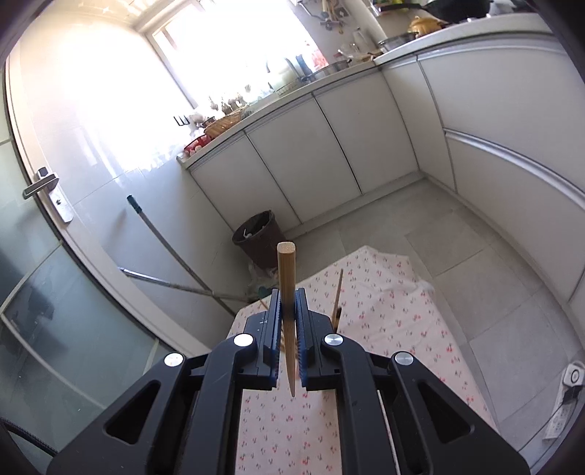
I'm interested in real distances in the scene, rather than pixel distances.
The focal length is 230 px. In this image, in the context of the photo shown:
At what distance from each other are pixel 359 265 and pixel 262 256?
0.631m

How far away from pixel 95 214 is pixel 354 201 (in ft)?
4.162

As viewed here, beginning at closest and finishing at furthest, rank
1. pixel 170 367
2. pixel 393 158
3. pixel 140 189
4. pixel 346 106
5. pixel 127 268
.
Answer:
pixel 170 367 < pixel 127 268 < pixel 140 189 < pixel 346 106 < pixel 393 158

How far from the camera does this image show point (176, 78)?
1338 mm

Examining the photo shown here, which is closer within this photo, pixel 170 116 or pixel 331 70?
pixel 331 70

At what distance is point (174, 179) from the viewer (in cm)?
102.8

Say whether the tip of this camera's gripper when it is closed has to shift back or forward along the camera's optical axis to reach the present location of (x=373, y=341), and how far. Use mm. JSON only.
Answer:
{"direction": "forward", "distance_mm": 286}

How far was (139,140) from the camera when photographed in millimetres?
834

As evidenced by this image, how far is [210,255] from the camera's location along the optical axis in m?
1.074

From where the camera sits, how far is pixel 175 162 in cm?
107.5

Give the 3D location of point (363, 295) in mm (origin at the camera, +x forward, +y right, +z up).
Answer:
(515, 181, -131)

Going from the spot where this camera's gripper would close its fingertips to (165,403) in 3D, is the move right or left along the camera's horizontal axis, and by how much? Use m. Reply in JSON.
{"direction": "left", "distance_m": 0.033}

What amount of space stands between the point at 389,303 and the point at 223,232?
1028 mm

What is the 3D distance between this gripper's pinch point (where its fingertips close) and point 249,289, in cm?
108.8

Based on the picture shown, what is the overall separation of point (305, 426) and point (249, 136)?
1.188 meters

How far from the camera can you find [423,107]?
2.338ft

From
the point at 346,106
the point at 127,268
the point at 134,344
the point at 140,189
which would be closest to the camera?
the point at 134,344

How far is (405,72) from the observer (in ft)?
2.146

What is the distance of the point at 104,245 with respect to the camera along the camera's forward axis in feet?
1.743

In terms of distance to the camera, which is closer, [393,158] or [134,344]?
[134,344]

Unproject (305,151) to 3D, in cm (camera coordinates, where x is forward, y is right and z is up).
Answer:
(110.9, 8.7, 47.2)

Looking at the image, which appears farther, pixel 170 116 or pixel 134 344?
pixel 170 116

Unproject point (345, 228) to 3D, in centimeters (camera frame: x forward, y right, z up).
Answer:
(125.0, 32.2, 7.5)

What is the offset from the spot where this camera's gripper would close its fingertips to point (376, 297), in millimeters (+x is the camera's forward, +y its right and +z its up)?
(359, 204, -94)

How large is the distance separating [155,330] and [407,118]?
1384 mm

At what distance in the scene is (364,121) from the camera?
100.9 centimetres

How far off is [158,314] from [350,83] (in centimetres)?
125.9
